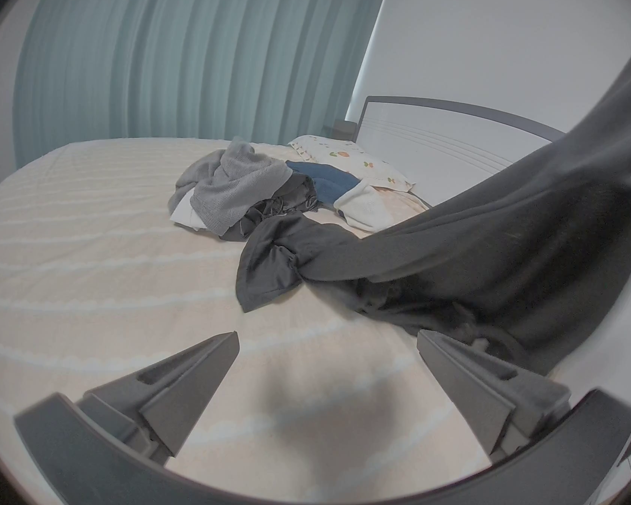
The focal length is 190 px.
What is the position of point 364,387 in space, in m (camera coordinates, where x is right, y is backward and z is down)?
(0.049, -0.176, 0.142)

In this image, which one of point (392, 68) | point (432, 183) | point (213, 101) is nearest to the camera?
point (432, 183)

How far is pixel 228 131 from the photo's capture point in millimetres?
1197

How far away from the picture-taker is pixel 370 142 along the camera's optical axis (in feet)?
3.379

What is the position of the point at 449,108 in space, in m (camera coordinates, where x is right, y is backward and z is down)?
(0.525, -0.543, -0.562)

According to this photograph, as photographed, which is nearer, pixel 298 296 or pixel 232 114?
pixel 298 296

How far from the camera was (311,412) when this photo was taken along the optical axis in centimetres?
15.0

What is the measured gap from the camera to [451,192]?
1.950 ft

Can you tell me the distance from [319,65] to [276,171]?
1421 millimetres

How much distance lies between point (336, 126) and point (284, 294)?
151.2 centimetres

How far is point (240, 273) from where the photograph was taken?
10.00 inches

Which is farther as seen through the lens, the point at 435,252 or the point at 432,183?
the point at 432,183

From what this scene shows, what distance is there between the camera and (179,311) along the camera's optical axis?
0.197m

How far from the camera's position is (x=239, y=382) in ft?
0.522

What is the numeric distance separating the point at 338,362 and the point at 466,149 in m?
0.765

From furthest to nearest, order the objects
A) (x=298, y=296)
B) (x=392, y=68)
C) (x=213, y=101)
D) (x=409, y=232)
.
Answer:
(x=213, y=101), (x=392, y=68), (x=298, y=296), (x=409, y=232)

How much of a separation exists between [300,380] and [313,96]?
1698 mm

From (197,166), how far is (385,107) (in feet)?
3.439

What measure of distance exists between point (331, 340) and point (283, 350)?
0.188ft

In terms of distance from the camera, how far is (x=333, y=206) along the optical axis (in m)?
0.456

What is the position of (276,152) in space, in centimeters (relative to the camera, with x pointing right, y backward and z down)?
(-20.4, -90.3, -50.4)

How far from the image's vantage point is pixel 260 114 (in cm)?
119.0

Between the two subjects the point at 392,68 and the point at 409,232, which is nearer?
the point at 409,232
